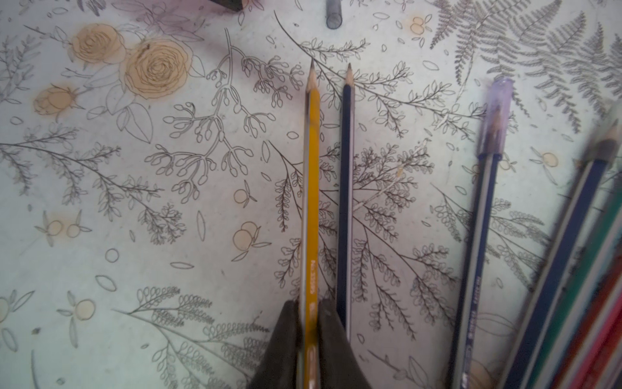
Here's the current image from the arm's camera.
Q1. I need to point straight at the navy pencil at x=347, y=184. How much left/right, how much up/down?
A1. Right: 2.0 centimeters, up: 4.0 centimeters

Q2. The violet cover at x=496, y=114 vs the bare yellow pencil at x=313, y=169, closer to tool tip?
A2. The bare yellow pencil

Q3. What's the remaining forward stroke to the navy pencil at x=347, y=184?
A3. 4.0 centimeters

